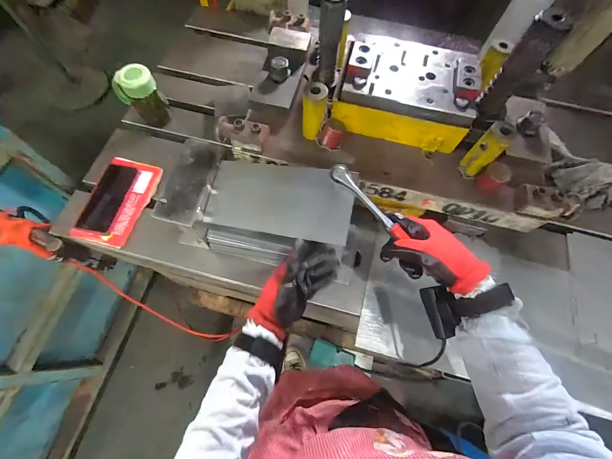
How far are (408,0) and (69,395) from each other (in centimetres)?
245.5

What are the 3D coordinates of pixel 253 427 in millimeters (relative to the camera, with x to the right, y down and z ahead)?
(-64, 241, 340)

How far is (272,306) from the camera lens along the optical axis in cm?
39.2

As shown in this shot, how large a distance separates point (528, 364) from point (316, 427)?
0.910 ft

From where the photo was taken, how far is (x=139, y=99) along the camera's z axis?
64.5cm

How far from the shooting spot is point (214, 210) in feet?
1.653

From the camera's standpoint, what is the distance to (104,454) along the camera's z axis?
51.38 inches

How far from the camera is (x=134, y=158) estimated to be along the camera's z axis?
663 mm

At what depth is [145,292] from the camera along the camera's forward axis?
1426 mm

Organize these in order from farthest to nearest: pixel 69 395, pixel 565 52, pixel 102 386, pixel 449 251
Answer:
1. pixel 102 386
2. pixel 69 395
3. pixel 565 52
4. pixel 449 251

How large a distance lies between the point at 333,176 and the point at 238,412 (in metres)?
0.339

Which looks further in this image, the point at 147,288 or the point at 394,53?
the point at 147,288

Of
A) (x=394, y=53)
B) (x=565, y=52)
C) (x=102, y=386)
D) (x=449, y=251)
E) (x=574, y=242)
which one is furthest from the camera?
(x=102, y=386)

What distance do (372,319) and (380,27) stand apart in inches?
50.37

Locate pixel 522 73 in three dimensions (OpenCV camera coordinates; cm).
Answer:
(33.7, -24.3, 43.5)

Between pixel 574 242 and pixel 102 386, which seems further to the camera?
pixel 102 386

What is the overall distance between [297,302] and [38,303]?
969 millimetres

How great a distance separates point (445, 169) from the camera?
51.8 centimetres

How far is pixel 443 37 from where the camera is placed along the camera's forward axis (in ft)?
3.857

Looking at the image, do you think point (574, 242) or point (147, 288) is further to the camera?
point (147, 288)

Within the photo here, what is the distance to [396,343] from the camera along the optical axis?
522 mm

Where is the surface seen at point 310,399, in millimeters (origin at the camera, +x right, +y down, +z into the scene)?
(6, 283, 463)

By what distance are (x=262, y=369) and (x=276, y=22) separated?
0.687 meters
